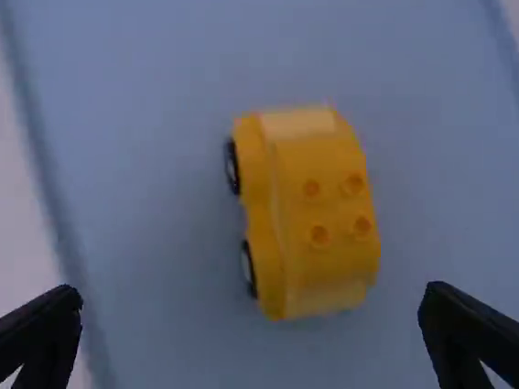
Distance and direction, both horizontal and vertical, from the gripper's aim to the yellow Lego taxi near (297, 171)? right by 16 mm, up by 18 mm
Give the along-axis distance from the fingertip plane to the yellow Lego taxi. 44 mm
